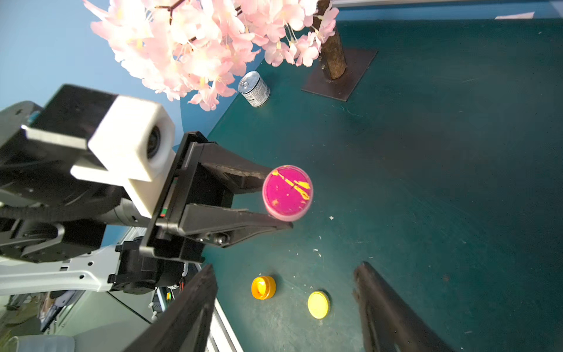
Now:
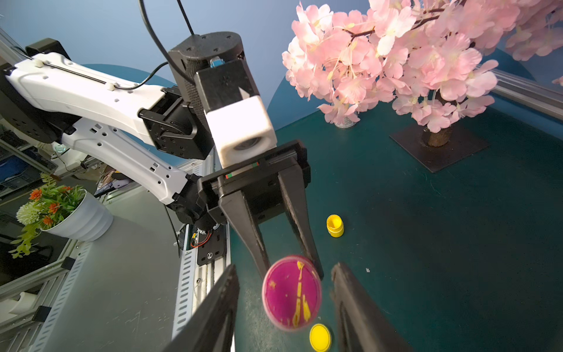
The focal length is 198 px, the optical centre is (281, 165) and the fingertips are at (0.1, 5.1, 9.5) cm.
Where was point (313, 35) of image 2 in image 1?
[121, 29]
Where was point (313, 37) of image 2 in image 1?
[124, 31]
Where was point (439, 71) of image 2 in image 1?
[272, 5]
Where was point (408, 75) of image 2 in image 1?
[260, 23]
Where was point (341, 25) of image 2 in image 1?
[153, 3]
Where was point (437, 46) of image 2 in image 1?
out of view
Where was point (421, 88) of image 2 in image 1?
[276, 31]
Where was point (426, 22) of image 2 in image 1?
out of view
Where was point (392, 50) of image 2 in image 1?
[216, 6]
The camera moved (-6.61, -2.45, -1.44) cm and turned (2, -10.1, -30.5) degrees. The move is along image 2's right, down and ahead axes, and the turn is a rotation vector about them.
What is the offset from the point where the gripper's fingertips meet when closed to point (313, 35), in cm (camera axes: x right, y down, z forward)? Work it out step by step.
In image 1: (121, 29)
Lens distortion: small
Corrected for the turn = (121, 29) rotated by (-2, 10.1, 30.5) degrees = (250, 2)
Disparity in x = 250 − 313 = -63 px
Pixels from centre = 250 − 281 = -31 px
Depth = (focal length × move right − pixels from centre × move ahead) ÷ disparity = (198 × (-6.61) − (-31) × (-1.44)) ÷ (-63) = (-1308.78 − 44.64) ÷ (-63) = -1353.42 ÷ (-63) = 21.5 cm
Right of the camera ≈ 3.4 cm
Down from the camera ≈ -13.2 cm
Offset = (right, down, depth) − fingertips = (3.4, -13.2, 21.5) − (0.1, 5.1, 9.5) = (3.3, -18.3, 12.0) cm
Between the fingers? no
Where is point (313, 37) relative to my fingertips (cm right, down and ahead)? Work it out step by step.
In image 1: (124, 31)
Lens distortion: small, but non-square pixels can throw off triangulation
Depth ≈ 21.2 cm
Right of the camera ≈ 3.4 cm
Down from the camera ≈ -12.8 cm
Offset = (right, down, depth) − fingertips = (3.4, -12.8, 21.2) − (0.1, 5.1, 9.5) = (3.3, -17.9, 11.7) cm
Between the fingers? no
